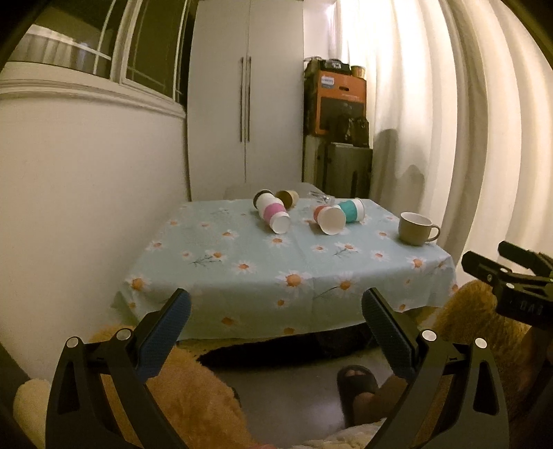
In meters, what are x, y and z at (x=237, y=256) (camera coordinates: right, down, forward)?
(-0.085, 0.054, 0.453)

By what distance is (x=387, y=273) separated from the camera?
0.408 metres

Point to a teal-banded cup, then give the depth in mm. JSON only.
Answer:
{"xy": [352, 211], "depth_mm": 600}

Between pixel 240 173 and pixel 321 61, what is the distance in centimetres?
119.4

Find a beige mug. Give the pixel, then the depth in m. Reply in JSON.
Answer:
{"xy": [416, 229], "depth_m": 0.470}

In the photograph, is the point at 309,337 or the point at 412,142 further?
the point at 412,142

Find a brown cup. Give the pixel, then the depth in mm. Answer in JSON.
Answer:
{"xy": [289, 198], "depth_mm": 703}

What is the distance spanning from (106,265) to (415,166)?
1639mm

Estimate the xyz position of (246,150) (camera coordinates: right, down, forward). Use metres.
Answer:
(-0.268, -0.693, 1.723)

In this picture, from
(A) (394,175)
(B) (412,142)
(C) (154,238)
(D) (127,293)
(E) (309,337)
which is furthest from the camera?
(A) (394,175)

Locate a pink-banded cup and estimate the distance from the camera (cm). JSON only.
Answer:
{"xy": [274, 214], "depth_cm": 54.5}

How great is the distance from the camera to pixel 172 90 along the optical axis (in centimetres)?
119.7

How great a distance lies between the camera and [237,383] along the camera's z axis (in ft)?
1.742

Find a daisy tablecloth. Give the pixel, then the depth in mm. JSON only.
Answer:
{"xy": [294, 263], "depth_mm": 431}

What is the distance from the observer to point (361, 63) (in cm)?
128.1

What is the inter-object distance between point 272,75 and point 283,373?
198.7 cm

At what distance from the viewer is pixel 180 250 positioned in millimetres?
461

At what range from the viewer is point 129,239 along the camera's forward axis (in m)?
0.821

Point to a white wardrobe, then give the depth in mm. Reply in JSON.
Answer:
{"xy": [247, 104], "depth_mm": 1552}

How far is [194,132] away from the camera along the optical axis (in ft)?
5.226

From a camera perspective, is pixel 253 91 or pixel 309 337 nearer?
pixel 309 337

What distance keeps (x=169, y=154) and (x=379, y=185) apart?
4.847 feet

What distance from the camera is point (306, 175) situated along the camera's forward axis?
182.8 centimetres
